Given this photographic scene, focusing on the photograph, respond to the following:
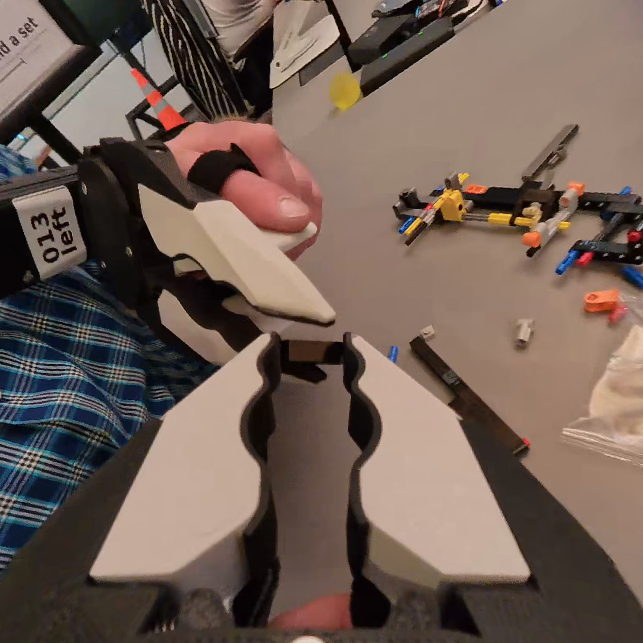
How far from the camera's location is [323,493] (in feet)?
0.800

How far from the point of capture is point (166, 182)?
0.536ft

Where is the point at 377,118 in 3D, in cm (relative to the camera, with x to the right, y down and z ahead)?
(6.6, -23.6, 54.2)

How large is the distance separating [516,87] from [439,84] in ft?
0.363

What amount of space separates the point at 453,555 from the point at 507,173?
346mm

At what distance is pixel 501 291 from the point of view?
27.7cm

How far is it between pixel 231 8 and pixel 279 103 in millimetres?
1343

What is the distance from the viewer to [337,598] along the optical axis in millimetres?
196

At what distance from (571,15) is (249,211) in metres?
0.452

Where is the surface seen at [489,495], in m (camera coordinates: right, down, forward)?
(0.031, 0.033, 0.073)

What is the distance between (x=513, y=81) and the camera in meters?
0.431

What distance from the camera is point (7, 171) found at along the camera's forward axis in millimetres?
307

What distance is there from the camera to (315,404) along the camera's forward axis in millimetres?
296

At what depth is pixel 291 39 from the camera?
3.147 feet

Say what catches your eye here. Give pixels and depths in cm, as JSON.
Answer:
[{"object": "counter", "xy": [514, 70], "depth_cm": 44.1}, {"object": "half-built lego assembly", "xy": [541, 214], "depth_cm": 28.7}, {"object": "long black beam", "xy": [466, 396], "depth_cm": 23.4}]
